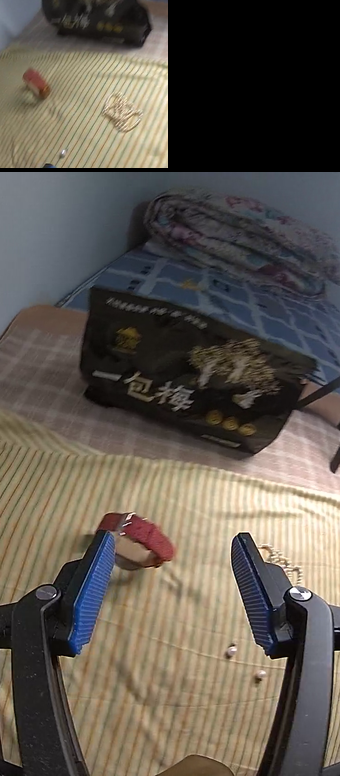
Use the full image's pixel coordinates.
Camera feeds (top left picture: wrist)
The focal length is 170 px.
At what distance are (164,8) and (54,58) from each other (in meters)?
0.314

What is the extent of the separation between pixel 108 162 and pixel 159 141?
70 millimetres

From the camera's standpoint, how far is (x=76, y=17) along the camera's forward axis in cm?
35.5

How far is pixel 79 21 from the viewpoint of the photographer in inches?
14.09

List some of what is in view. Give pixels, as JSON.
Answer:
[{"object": "pale bead necklace", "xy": [122, 112]}]

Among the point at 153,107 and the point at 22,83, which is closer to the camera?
the point at 153,107

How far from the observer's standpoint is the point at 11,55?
44.0cm

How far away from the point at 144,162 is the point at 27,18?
22.21 inches

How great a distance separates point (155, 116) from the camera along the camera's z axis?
215mm

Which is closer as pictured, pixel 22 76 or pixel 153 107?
pixel 153 107

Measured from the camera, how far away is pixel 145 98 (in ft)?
0.779

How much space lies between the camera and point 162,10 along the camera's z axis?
0.400 m

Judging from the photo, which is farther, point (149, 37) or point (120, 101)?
point (149, 37)

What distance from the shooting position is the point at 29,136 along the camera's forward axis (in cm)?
25.9

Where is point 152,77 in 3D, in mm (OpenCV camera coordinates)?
(106, -12, 257)

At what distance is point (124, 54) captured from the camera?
1.041ft

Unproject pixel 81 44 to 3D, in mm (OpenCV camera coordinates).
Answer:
(-7, -86, 375)

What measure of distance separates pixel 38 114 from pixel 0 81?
16.8 cm
